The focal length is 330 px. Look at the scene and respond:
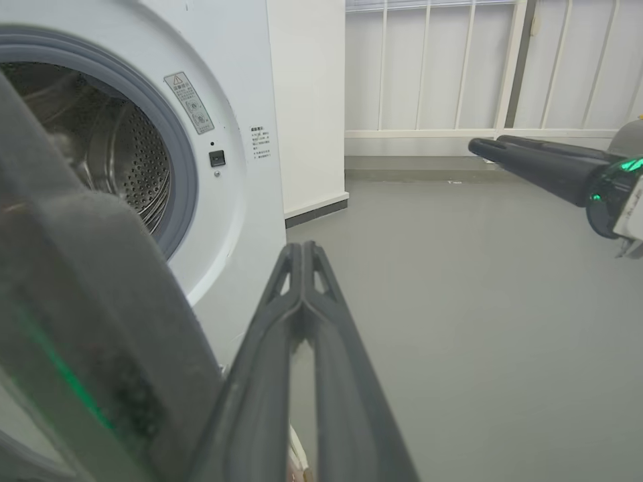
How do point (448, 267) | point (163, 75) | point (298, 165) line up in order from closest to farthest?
point (163, 75) < point (448, 267) < point (298, 165)

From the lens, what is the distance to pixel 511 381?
68.7cm

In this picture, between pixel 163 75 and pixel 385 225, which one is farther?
pixel 385 225

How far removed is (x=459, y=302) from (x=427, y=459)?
1.465 ft

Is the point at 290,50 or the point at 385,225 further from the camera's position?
the point at 385,225

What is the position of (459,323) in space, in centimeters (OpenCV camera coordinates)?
(34.3, 20.7, 83.1)

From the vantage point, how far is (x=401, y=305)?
0.900 metres

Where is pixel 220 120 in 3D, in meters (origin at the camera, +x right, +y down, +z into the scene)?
(-0.145, -0.172, 0.458)

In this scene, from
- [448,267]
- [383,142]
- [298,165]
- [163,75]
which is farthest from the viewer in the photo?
[383,142]

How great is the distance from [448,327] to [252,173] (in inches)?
24.29

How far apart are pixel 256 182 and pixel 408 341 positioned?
20.87 inches

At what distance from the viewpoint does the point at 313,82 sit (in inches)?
46.13

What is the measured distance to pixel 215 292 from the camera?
0.551 meters

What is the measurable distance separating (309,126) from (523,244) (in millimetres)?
871

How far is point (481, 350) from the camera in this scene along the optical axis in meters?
0.759

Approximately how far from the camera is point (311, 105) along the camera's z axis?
3.962 ft

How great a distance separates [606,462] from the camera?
1.771 ft

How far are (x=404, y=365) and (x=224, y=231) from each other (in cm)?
48.7

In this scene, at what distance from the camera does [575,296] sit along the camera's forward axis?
2.967ft

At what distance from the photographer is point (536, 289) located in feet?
3.077

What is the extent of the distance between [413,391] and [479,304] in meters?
0.350

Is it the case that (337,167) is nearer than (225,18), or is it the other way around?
(225,18)

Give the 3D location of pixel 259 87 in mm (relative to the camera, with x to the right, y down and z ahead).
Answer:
(-88, -219, 457)
